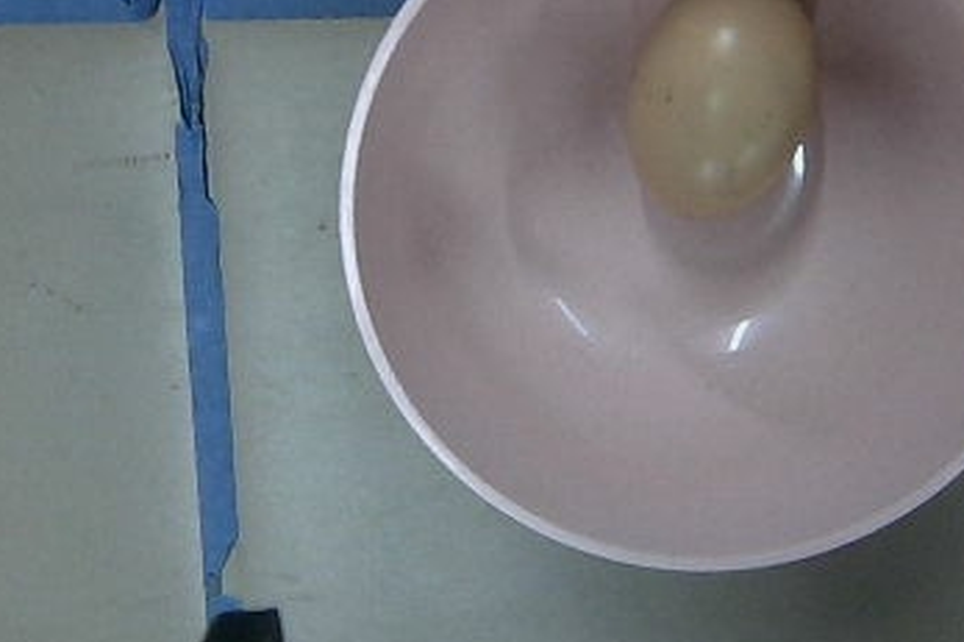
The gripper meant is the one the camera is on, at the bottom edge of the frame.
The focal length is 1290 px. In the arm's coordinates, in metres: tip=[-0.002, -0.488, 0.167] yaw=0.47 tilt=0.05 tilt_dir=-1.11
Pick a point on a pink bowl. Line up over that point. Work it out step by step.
Pink bowl: pixel (668, 393)
Where the gripper would land: (619, 306)
Offset right in the picture ≈ 0.012 m
Offset up in the picture ≈ -0.021 m
Picture right, in the arm's axes = (cos(yaw), sin(yaw)) = (cos(0.47), sin(0.47)) = (0.892, 0.453)
Picture up, in the arm's axes = (-sin(yaw), cos(yaw)) = (-0.453, 0.892)
Move = offset right × picture right + offset up × picture up = 0.012 × (0.892, 0.453) + (-0.021) × (-0.453, 0.892) = (0.020, -0.013) m
New position = tip + move = (-0.002, -0.488) + (0.020, -0.013) = (0.018, -0.501) m
Length of the move = √(0.020² + (-0.013)²) = 0.024 m
Already lined up (within 0.02 m)? 0.024 ≥ 0.02, so no
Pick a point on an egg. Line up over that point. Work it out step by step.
Egg: pixel (718, 118)
Where the gripper would land: (619, 306)
Offset right in the picture ≈ 0.021 m
Offset up in the picture ≈ 0.050 m
Picture right, in the arm's axes = (cos(yaw), sin(yaw)) = (cos(0.47), sin(0.47)) = (0.892, 0.453)
Picture up, in the arm's axes = (-sin(yaw), cos(yaw)) = (-0.453, 0.892)
Move = offset right × picture right + offset up × picture up = 0.021 × (0.892, 0.453) + 0.050 × (-0.453, 0.892) = (-0.004, 0.054) m
New position = tip + move = (-0.002, -0.488) + (-0.004, 0.054) = (-0.006, -0.434) m
Length of the move = √((-0.004)² + 0.054²) = 0.054 m
Already lined up (within 0.02 m)? 0.054 ≥ 0.02, so no
